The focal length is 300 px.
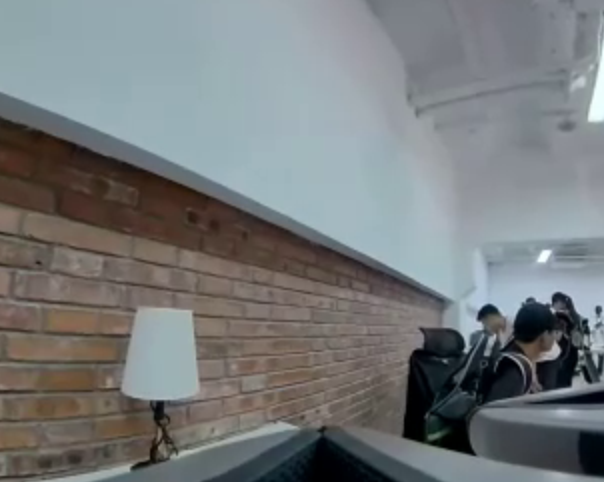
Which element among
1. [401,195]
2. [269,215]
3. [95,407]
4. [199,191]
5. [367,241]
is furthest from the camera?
[401,195]

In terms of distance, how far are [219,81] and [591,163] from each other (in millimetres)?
4083

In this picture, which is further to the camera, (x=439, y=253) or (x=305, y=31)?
(x=439, y=253)

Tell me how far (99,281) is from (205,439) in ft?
1.664

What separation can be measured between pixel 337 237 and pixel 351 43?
1048 millimetres

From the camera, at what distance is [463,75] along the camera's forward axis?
2.324m

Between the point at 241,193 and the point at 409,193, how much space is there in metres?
1.428

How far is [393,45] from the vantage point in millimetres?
2055

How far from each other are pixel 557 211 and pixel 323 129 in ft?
10.891

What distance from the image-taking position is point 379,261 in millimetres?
1406

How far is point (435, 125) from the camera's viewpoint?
295.1 centimetres

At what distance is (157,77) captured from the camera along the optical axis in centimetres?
58.6

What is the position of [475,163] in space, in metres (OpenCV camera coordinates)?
(2.132, -1.033, 3.440)

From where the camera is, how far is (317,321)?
1194 millimetres

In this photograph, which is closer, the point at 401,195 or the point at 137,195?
the point at 137,195

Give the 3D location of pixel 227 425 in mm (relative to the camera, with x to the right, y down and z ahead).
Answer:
(-230, 534, 774)

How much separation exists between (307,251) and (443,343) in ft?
3.219

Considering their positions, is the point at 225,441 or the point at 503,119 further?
the point at 503,119

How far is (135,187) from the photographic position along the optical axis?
673 millimetres

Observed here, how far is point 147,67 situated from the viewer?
1.864 feet

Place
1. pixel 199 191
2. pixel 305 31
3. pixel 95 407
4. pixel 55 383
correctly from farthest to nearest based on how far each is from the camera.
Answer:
pixel 305 31, pixel 199 191, pixel 95 407, pixel 55 383

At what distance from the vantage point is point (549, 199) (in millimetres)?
2910

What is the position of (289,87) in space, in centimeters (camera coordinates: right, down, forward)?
(-4.6, -50.6, 95.9)
